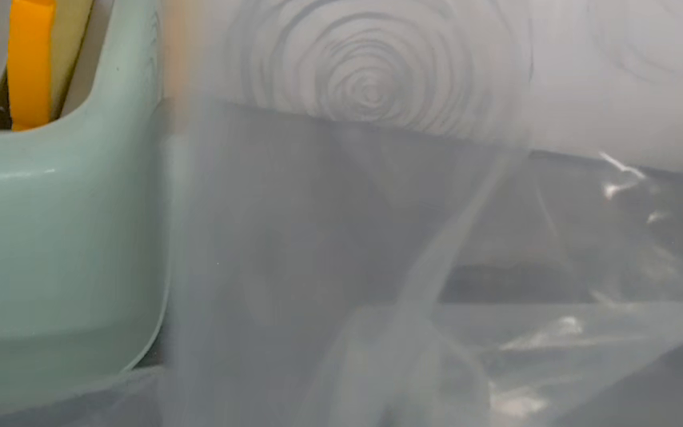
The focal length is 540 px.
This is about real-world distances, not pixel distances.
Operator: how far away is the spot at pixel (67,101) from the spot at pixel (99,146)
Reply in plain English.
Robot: Estimated: 3.1 cm.
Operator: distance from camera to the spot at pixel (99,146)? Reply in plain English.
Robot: It's 22.2 cm away.
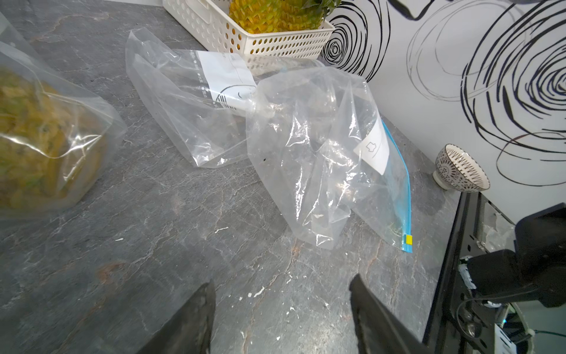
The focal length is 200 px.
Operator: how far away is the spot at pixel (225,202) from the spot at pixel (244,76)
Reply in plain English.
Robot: Estimated: 18.1 cm.
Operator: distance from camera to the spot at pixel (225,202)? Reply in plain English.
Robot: It's 24.1 cm away.
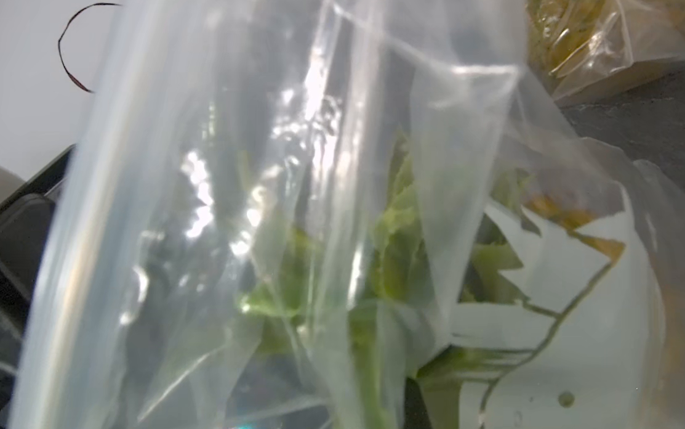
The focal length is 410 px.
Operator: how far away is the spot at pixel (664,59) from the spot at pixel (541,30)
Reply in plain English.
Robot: Estimated: 5.7 cm.
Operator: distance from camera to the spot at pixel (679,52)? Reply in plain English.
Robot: It's 15.5 cm away.
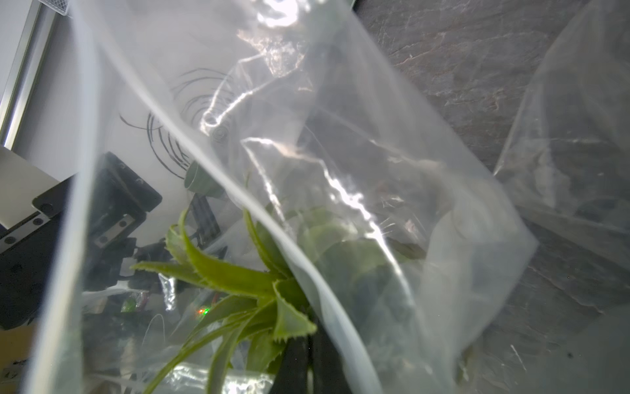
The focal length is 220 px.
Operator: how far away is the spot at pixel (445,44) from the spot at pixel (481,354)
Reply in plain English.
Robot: Estimated: 31.2 cm.
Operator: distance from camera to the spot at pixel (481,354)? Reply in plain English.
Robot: It's 18.0 cm away.
